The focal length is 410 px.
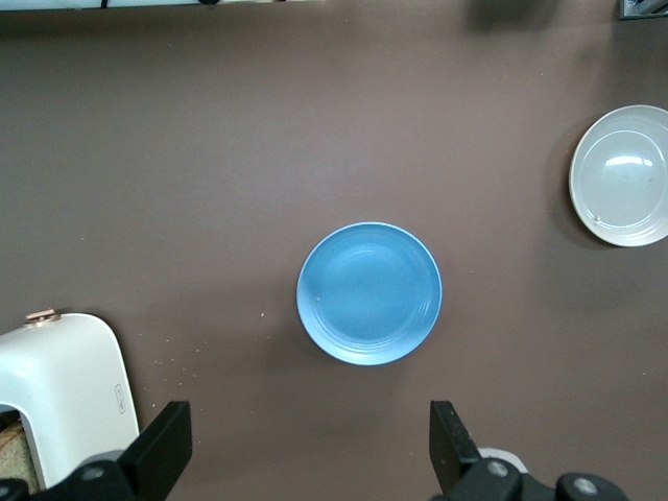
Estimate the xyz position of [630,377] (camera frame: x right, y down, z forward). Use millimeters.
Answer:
(454, 190, 620)

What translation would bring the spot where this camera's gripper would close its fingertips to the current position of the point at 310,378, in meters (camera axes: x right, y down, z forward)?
(-0.028, 0.114, 0.414)

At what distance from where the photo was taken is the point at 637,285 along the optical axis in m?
0.61

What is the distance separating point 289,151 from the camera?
54.7cm

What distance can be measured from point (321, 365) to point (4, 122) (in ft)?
1.72

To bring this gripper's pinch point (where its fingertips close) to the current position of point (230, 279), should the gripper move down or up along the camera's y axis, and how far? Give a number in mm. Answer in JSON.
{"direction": "up", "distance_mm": 29}

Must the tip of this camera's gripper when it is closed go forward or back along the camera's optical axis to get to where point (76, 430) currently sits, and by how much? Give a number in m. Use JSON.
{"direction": "forward", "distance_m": 0.256}

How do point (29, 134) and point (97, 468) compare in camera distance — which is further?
point (29, 134)

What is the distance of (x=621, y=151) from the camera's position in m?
0.57

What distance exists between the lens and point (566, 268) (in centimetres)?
59.5

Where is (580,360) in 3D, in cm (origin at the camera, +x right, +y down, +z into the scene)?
(37.0, 16.1, 61.1)

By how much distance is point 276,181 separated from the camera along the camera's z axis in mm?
549

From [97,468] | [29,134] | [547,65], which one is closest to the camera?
[97,468]

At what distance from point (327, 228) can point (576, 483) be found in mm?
480

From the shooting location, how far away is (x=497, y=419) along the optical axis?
60.8cm

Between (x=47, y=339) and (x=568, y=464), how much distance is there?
2.430 feet

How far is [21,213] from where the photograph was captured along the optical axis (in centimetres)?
52.5

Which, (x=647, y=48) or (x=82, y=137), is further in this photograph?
(x=647, y=48)

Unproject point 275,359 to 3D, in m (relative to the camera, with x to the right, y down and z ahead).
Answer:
(-0.088, 0.148, 0.572)

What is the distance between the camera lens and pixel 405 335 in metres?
0.57

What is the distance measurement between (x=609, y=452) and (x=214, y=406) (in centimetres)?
61.1

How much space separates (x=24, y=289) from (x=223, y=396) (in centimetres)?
30.1

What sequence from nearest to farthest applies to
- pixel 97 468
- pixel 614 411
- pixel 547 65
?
pixel 97 468, pixel 547 65, pixel 614 411

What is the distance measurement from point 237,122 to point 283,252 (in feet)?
0.60

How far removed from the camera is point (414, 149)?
1.840 ft

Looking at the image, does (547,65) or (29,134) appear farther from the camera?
(547,65)

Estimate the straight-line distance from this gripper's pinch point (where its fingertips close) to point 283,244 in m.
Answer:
0.41
